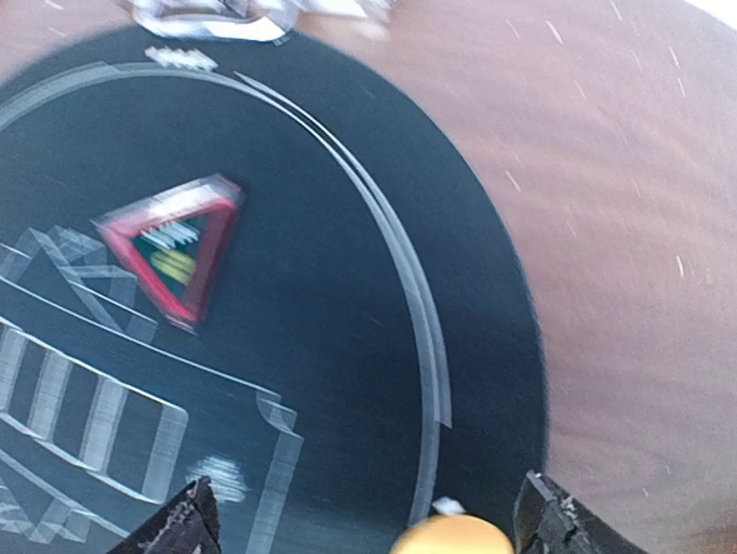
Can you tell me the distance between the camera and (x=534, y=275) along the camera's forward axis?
0.185 metres

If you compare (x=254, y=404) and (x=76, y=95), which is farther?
(x=76, y=95)

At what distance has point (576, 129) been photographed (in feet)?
0.698

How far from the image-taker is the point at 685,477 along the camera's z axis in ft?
0.512

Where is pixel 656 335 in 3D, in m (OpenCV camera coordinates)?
(0.145, 0.029, 0.178)

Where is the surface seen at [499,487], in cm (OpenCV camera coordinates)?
(5.4, 8.6, 15.5)

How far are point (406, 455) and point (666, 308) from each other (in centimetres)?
15.2

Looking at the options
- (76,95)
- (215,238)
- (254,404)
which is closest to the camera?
(254,404)

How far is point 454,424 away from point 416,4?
0.827 ft

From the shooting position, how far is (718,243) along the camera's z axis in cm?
19.5

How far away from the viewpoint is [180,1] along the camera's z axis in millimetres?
230

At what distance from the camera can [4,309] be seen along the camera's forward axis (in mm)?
169

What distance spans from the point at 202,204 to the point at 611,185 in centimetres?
21.2

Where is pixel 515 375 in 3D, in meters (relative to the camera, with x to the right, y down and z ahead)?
(0.062, 0.042, 0.169)

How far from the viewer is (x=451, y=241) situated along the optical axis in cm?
18.6

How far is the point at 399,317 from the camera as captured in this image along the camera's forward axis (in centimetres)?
17.6

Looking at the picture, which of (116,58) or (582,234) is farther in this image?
(116,58)

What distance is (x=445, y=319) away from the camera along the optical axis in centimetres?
17.6

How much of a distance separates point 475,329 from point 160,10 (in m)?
0.272

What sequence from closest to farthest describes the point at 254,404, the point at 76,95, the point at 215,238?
the point at 254,404
the point at 215,238
the point at 76,95

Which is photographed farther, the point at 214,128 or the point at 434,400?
the point at 214,128

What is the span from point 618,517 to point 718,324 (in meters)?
0.120

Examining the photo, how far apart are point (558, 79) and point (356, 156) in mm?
142
